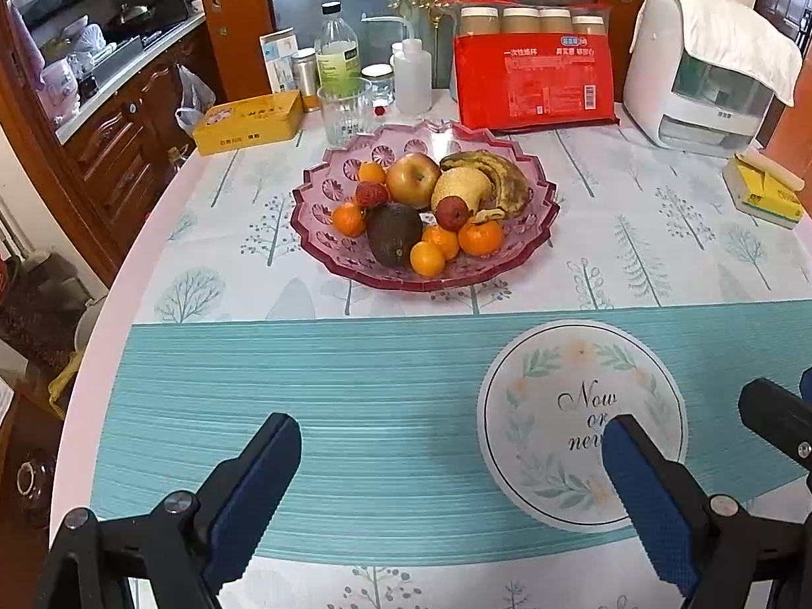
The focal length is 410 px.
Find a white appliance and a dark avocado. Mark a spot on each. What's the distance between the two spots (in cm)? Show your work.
White appliance: at (689, 103), depth ~ 50.8 cm
Dark avocado: at (395, 225), depth ~ 39.1 cm
Offset in the image plane ~ 50.5 cm
Depth offset = 50.8 - 39.1 = 11.7 cm
Distance = sqrt(offset in the image plane**2 + depth offset**2) = sqrt(50.5**2 + 11.7**2) = 51.8 cm
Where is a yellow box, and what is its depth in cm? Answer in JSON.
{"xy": [267, 118], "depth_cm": 55.3}
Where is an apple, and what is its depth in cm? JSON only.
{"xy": [414, 175], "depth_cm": 43.7}
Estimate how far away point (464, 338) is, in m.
0.385
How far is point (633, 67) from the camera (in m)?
0.581
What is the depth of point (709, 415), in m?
0.337
